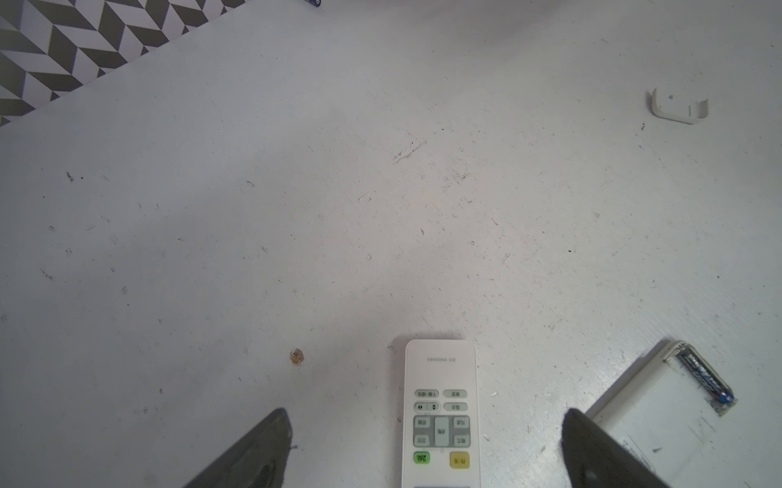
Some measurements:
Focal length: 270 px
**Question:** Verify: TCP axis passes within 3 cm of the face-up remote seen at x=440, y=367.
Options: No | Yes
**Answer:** No

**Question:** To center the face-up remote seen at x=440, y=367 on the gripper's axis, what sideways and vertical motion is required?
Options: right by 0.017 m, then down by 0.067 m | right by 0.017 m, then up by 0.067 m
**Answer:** right by 0.017 m, then down by 0.067 m

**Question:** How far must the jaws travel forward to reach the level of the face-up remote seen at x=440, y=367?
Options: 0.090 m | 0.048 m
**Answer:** 0.090 m

